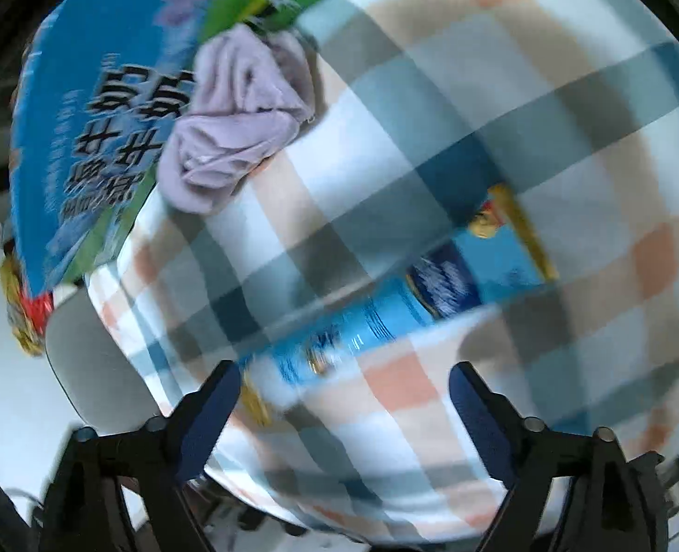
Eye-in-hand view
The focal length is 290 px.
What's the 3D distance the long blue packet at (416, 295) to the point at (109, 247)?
23.9 cm

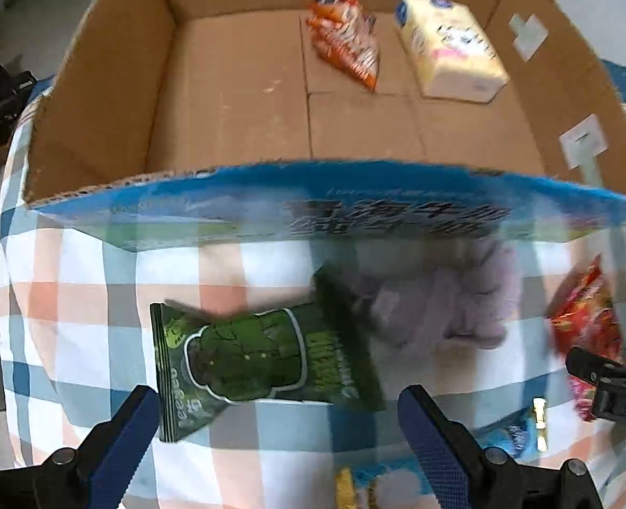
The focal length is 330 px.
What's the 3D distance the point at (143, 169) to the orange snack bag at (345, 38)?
17.4 cm

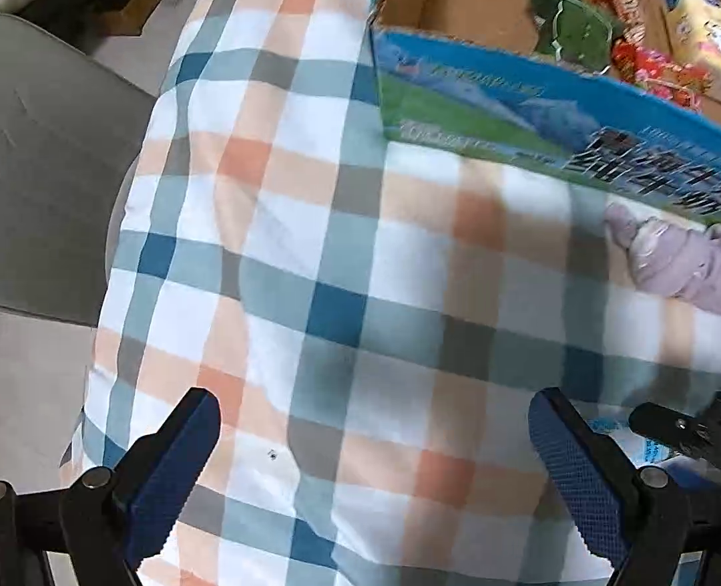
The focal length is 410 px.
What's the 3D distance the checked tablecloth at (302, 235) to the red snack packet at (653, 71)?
26.1 cm

